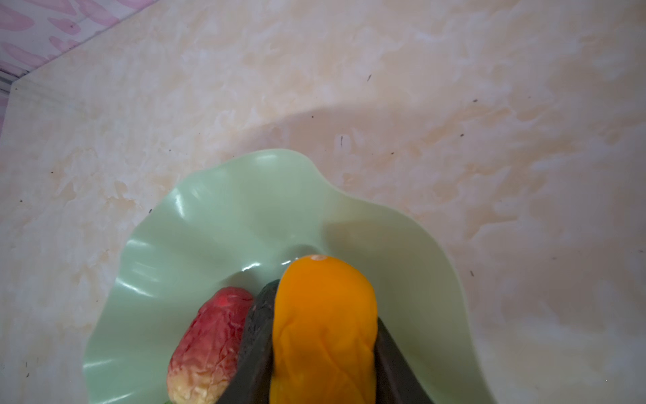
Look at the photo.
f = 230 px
(1) Estimate depth: the surface at (99, 41). No need to be exact.
Solution: roughly 33 cm
(2) How much farther off is the surface at (74, 36) than the surface at (549, 258)? No need to be exact.
Solution: roughly 26 cm
(3) What distance separates the surface at (60, 257) from the surface at (549, 258)? No need to be exact.
Solution: roughly 48 cm
(4) Is the surface at (60, 257) at a shallower depth than the surface at (305, 42)? Yes or no?
Solution: no
(5) Check whether the distance from the camera to the surface at (496, 302) is below 7 cm. Yes or no?
Solution: no
(6) Judge whether the surface at (327, 373) lies more than 10 cm away from the camera. Yes or no?
Solution: no
(7) How far apart are the surface at (305, 42) and the surface at (74, 36) in real space, point to point? No need to be exact.
Solution: roughly 46 cm
